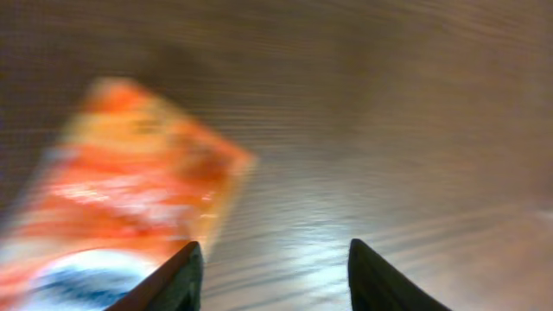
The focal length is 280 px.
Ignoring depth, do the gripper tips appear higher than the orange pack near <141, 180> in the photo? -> No.
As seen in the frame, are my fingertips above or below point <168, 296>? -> Above.
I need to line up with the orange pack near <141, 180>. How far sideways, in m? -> Left by 0.055 m.
